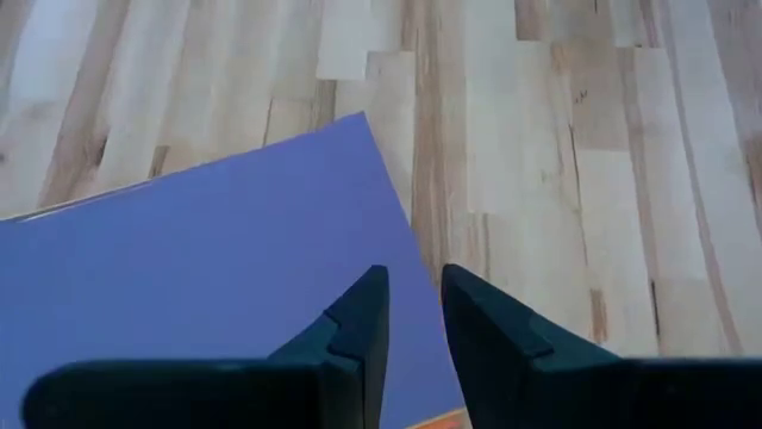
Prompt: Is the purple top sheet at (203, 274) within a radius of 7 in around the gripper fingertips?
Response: no

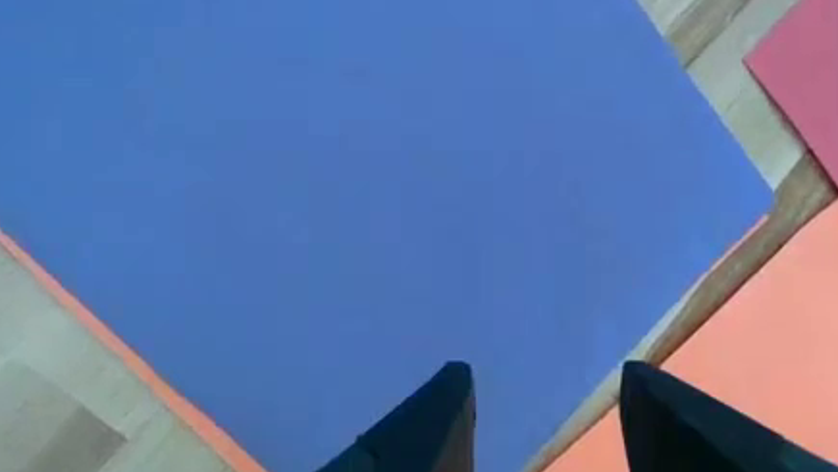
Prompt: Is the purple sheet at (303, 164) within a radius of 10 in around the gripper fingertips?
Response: yes

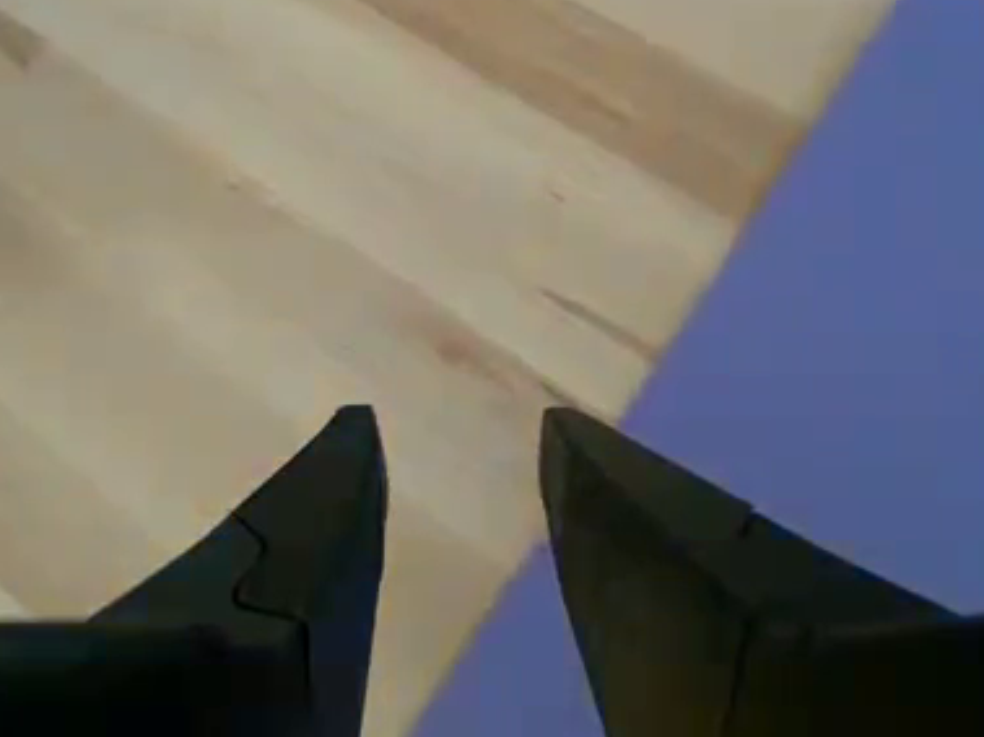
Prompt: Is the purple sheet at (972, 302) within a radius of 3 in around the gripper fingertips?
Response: no

